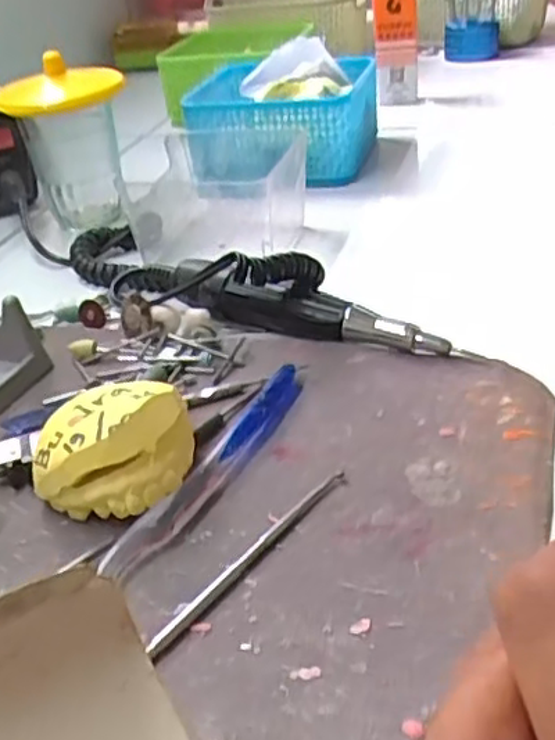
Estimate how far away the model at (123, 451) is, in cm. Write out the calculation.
Endpoints: (33, 451), (193, 450)
Real span ≈ 6.2 cm
Span in the image = sqrt((193 - 33)^2 + (451 - 450)^2) = 160 px
Focal length ≈ 820 px
Distance from the camera = focal length * real span / span in the image = 820 * 6.2 / 160 = 31.8 cm
